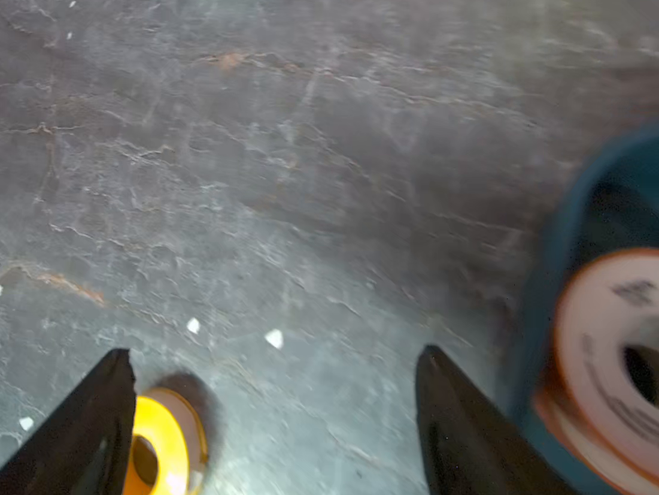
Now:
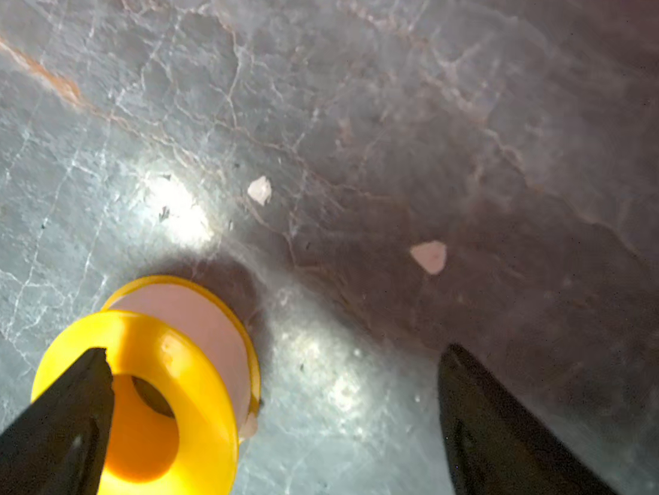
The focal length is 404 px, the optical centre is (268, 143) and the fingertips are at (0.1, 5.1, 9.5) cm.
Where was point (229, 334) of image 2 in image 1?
[185, 412]
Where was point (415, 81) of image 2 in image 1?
[253, 256]
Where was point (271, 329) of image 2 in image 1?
[207, 405]
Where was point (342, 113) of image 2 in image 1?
[225, 278]
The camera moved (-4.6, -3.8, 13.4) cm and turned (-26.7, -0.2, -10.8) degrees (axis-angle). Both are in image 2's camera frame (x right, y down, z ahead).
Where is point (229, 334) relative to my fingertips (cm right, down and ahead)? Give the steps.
In image 1: (185, 412)
Lens distortion: small, but non-square pixels can throw off triangulation
Estimated depth ≈ 11.3 cm
Right of the camera ≈ -1.1 cm
Down from the camera ≈ 5.0 cm
From the fingertips = (right, down, depth) - fingertips = (-1.1, 5.0, 11.3) - (0.1, 5.1, 9.5) = (-1.2, -0.1, 1.8) cm
Between the fingers? no
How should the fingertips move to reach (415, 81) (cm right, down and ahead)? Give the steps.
In image 1: (253, 256)
Lens distortion: small
Corrected for the turn = (253, 256) rotated by (26.7, 0.2, 10.8) degrees = (252, 60)
Disparity in x = 252 - 415 = -163 px
Pixels from centre = 252 - 268 = -16 px
Depth = (focal length * move right - pixels from centre * move ahead) / disparity = (404 * (-4.6) - (-16) * 13.4) / (-163) = (-1858.4 - (-214.4)) / (-163) = -1644 / (-163) = 10.1 cm
Right of the camera ≈ 3.7 cm
Down from the camera ≈ -1.4 cm
From the fingertips = (right, down, depth) - fingertips = (3.7, -1.4, 10.1) - (0.1, 5.1, 9.5) = (3.6, -6.5, 0.6) cm
Between the fingers? no
